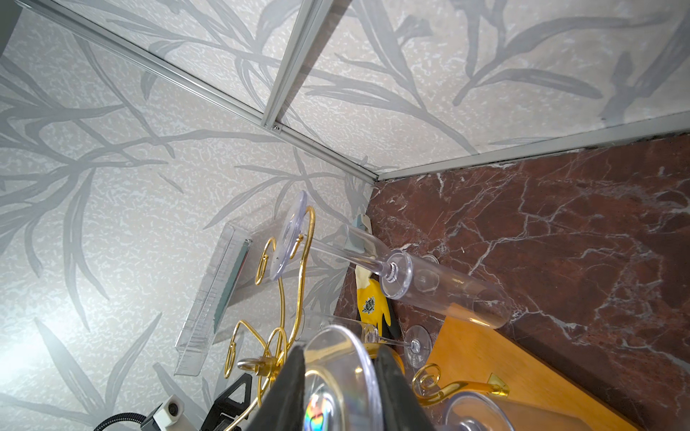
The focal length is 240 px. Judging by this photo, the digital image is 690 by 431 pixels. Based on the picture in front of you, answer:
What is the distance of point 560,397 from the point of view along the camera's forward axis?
0.848ft

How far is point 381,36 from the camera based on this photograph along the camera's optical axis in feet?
1.093

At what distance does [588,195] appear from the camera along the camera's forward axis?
1.019 feet

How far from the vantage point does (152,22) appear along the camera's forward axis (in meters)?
0.479

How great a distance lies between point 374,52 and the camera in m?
0.364

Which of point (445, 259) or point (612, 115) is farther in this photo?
point (445, 259)

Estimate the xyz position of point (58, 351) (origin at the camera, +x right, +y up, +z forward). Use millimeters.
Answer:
(-674, -304, 583)

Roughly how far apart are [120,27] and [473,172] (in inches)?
31.80

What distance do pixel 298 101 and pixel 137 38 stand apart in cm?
38.8

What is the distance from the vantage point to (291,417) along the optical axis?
7.0 centimetres

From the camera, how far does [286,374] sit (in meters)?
0.077

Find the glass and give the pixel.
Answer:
(343, 376)

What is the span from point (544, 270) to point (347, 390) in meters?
0.363

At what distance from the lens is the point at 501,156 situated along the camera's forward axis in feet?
1.488

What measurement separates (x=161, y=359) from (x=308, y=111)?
0.744 m

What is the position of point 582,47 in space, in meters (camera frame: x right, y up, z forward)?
(0.262, 0.169, 0.258)

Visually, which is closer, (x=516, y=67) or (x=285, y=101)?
(x=516, y=67)

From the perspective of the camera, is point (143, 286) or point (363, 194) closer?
point (143, 286)
